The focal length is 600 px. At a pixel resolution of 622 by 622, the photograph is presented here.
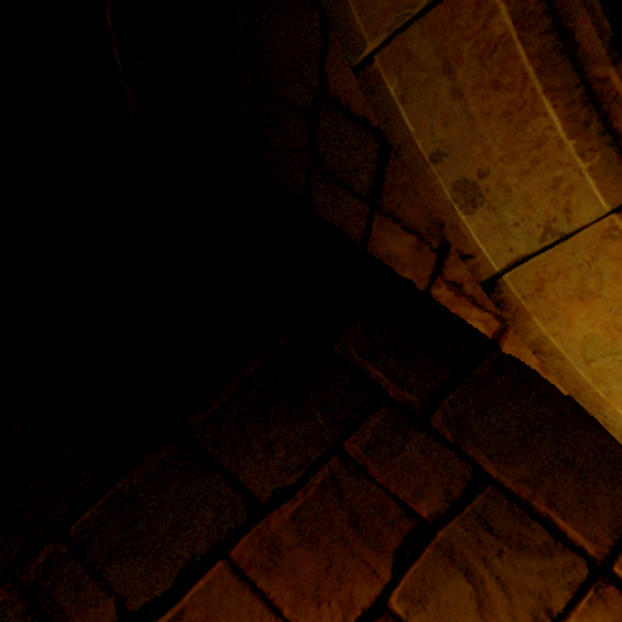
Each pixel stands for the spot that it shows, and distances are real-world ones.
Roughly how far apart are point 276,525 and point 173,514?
0.30m

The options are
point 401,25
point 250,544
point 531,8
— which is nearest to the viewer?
point 531,8

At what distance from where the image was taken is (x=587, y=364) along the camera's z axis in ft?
5.56

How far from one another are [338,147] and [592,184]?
2.74 feet

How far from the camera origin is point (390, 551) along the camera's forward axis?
5.35 ft

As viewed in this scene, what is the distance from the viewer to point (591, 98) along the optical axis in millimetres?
1308

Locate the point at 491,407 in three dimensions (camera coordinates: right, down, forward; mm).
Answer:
(542, 311, 1915)

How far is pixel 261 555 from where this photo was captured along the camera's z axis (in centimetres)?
159

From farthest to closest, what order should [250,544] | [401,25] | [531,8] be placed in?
[250,544], [401,25], [531,8]

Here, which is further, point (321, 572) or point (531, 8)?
point (321, 572)

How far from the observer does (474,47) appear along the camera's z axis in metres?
1.41

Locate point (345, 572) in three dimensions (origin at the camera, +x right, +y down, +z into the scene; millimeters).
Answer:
(97, 725, 1588)

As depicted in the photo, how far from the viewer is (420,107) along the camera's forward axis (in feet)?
5.21

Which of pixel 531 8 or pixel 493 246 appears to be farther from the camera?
pixel 493 246

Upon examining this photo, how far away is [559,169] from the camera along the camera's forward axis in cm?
144

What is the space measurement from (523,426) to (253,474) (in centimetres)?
83

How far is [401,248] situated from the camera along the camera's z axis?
2.10m

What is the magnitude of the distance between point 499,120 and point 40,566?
160cm

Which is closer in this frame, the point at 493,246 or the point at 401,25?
the point at 401,25

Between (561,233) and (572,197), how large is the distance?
0.31 feet

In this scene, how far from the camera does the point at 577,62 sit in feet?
4.18

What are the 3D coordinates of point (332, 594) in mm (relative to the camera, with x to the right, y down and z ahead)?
(61, 776, 1550)

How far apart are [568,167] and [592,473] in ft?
2.99
